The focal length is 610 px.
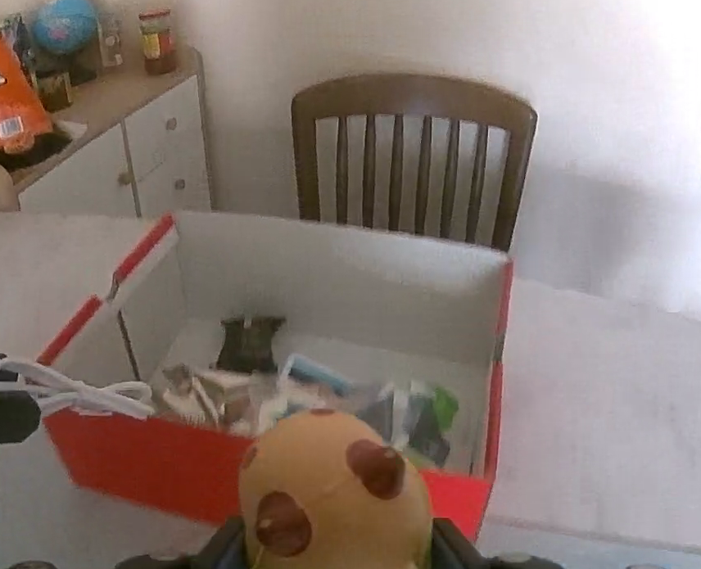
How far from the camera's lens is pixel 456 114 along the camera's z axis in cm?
111.5

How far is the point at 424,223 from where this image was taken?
127.0 centimetres

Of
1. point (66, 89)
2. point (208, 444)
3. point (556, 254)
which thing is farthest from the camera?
point (556, 254)

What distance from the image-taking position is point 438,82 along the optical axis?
1.10 meters

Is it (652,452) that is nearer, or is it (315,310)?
(652,452)

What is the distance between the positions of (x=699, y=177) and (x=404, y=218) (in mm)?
629

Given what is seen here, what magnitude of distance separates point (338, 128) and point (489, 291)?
0.78 meters

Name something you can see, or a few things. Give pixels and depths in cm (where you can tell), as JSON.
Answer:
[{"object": "white table", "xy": [644, 419], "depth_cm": 45.3}, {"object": "wooden chair", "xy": [413, 95], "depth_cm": 111.2}, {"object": "red cardboard box", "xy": [165, 467], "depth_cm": 33.9}, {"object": "white cable", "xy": [70, 395]}, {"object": "sideboard", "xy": [128, 157], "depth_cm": 102.9}]

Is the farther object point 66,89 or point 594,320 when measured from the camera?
point 66,89

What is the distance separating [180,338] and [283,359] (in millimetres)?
98

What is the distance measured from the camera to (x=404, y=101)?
44.03 inches

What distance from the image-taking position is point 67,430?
0.35 m

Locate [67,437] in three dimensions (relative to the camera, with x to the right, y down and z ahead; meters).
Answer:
(-0.182, 0.093, 0.352)

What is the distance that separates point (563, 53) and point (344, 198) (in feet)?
1.72

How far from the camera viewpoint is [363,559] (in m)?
0.10

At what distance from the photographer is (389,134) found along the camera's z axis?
1.19 metres

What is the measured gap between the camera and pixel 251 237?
1.610 feet

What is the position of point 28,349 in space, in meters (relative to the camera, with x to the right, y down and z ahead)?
(-0.304, 0.052, 0.517)
